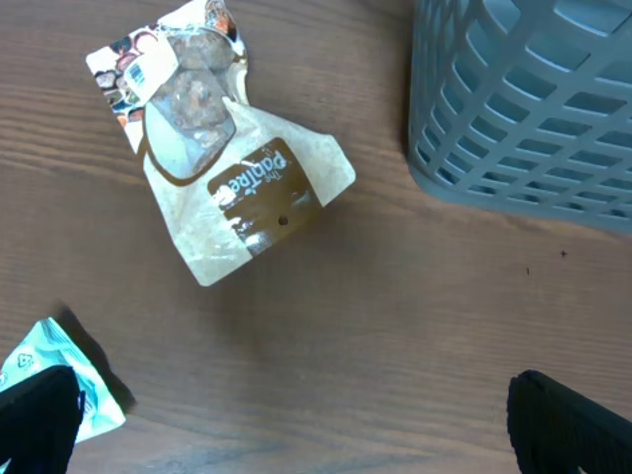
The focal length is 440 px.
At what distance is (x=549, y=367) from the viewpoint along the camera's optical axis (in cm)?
33.9

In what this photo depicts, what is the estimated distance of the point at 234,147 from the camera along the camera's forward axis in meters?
0.322

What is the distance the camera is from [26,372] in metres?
0.251

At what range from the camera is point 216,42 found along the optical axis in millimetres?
350

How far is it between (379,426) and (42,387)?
10.52 inches

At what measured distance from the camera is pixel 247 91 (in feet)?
1.277

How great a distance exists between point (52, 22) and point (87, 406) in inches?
13.56

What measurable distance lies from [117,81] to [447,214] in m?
0.307

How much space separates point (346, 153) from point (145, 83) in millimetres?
179

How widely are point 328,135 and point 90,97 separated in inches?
8.24

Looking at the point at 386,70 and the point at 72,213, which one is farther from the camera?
the point at 386,70

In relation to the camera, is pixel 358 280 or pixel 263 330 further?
pixel 358 280

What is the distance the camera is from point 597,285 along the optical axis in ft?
1.211

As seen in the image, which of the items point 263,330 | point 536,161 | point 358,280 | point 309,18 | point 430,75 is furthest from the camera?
point 309,18

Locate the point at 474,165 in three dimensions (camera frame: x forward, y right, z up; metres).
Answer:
(0.292, 0.104, 0.047)

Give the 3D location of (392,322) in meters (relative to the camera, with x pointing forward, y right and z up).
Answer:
(0.334, 0.058, -0.065)

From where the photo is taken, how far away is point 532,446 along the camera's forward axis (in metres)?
0.087

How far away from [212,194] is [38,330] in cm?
14.6

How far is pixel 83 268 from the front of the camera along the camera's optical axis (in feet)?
1.034

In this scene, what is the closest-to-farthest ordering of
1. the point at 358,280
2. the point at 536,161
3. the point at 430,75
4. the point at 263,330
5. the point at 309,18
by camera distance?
the point at 536,161, the point at 430,75, the point at 263,330, the point at 358,280, the point at 309,18

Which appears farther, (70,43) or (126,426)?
(70,43)

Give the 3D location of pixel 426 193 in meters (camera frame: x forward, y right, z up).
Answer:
(0.377, 0.094, 0.037)

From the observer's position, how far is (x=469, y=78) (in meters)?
0.241
